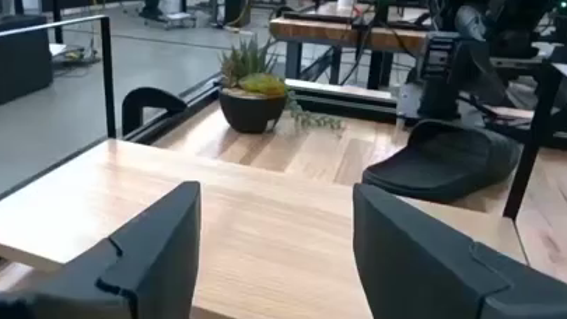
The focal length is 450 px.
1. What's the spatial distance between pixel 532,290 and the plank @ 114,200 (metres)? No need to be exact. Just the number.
0.36
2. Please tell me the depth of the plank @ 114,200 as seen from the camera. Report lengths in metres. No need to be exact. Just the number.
0.38
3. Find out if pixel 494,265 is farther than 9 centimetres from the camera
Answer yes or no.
No
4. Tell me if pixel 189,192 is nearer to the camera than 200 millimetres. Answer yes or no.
Yes
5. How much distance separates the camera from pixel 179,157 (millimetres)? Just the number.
466
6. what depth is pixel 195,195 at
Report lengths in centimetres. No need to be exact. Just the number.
10
